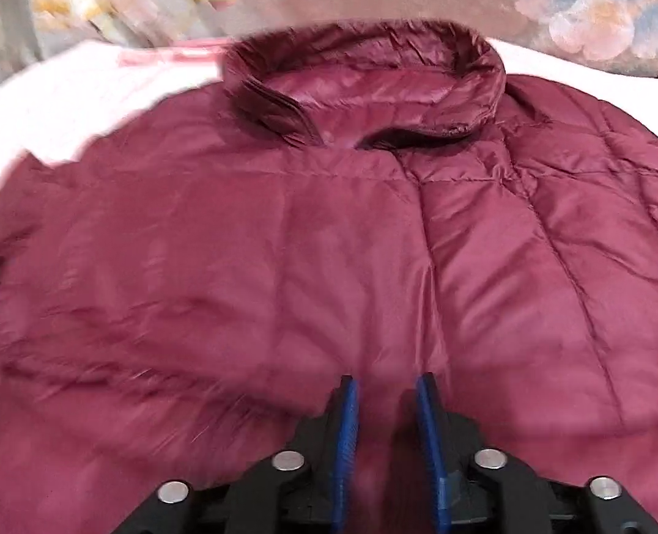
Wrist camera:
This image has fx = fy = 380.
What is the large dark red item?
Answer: A quilted puffer jacket
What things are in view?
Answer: A maroon quilted jacket, white fabric beneath it, a floral-patterned surface behind, and a black and blue gripper.
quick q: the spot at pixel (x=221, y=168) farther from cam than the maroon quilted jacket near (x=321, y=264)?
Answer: Yes.
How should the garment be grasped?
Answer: Pinch a fold of the fabric gently and lift slowly, without snagging or tearing the thin shell.
